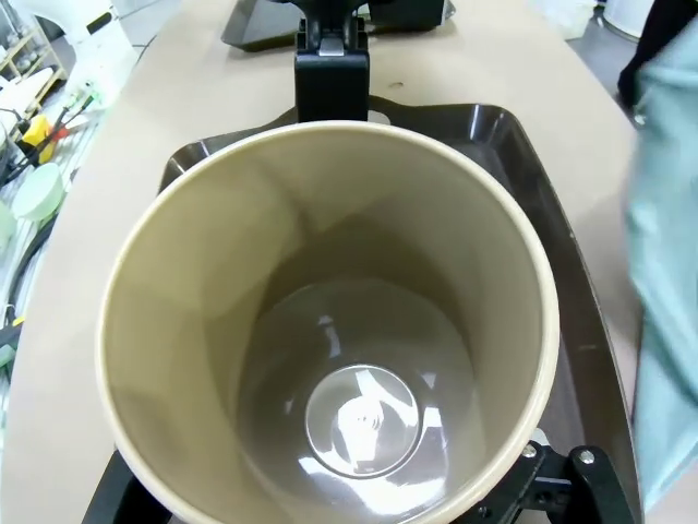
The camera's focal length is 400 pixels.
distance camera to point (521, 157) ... 265 millimeters
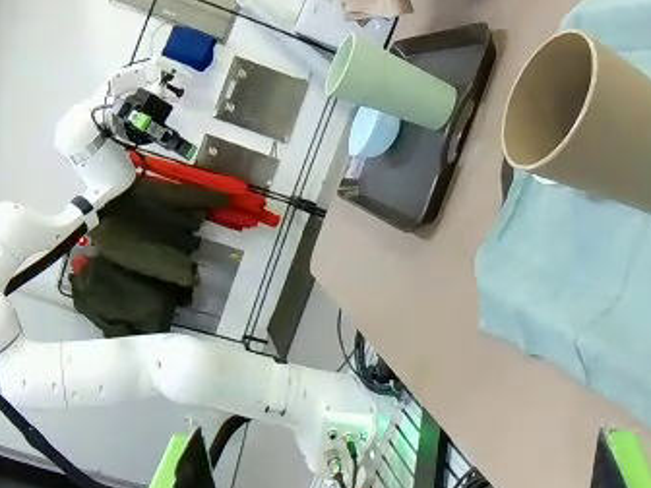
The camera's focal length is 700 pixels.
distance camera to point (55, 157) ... 4008 millimeters
